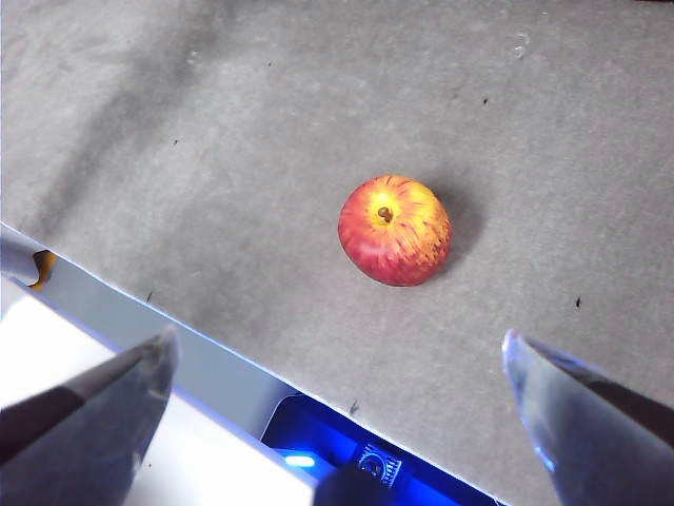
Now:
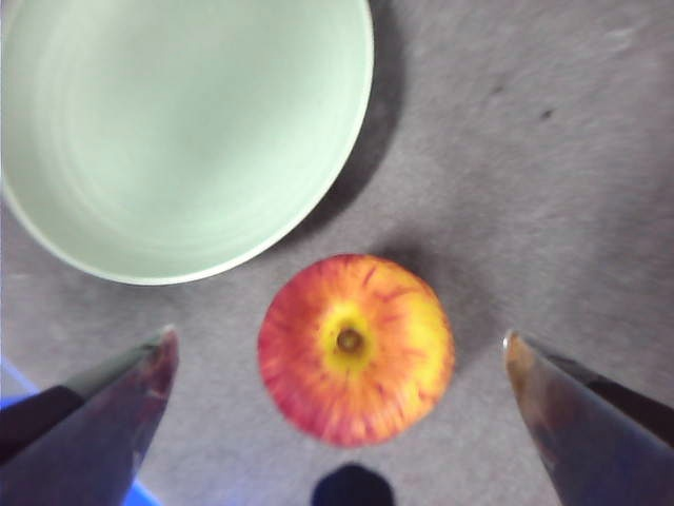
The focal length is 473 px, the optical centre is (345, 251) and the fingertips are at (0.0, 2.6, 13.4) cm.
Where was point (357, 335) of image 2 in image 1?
[388, 209]
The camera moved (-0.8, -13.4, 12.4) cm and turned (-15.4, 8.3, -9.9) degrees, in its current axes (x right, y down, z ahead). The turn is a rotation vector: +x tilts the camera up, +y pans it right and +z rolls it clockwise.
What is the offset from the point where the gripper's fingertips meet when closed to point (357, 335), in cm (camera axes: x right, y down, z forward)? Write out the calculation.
Match in image 1: (388, 209)
Lens distortion: small
Without the rotation = (388, 209) rotated by (15.4, -8.3, 9.9) degrees = (338, 78)
Parallax in y = 78 - 335 = -257 px
Pixels from centre = 78 - 251 = -173 px
Depth = (focal length * move down - pixels from centre * move ahead) / parallax = (473 * (-13.4) - (-173) * 12.4) / (-257) = (-6338.2 - (-2145.2)) / (-257) = -4193 / (-257) = 16.3 cm
Right of the camera = (x - centre x) * depth / focal length = (357 - 345) * 16.3 / 473 = 0.4 cm
Down from the camera = (y - centre y) * depth / focal length = (335 - 251) * 16.3 / 473 = 2.9 cm
Offset = (right, down, depth) - fingertips = (0.4, 2.9, 16.3) - (0.0, 2.6, 13.4) = (0.4, 0.3, 2.9) cm
Between the fingers? no
